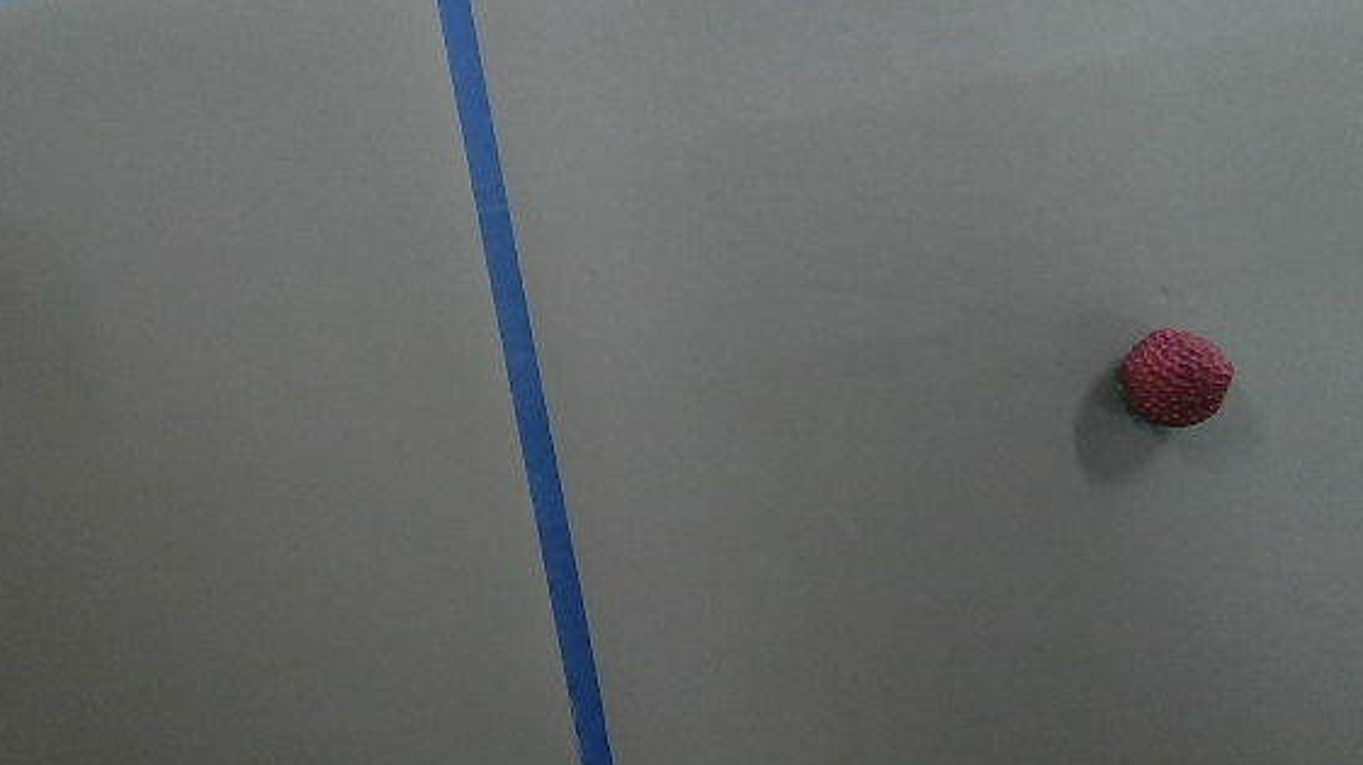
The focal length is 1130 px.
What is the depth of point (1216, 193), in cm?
36.3
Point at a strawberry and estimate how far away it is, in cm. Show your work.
Location: (1177, 375)
Edge pixels: (1153, 421), (1195, 336)
Apparent size = sqrt((1195 - 1153)^2 + (421 - 336)^2) = 95 px
Real size: about 2.8 cm
Distance from the camera = focal length * real size / apparent size = 1130 * 2.8 / 95 = 33.3 cm
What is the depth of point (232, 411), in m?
0.345
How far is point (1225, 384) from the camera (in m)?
0.335
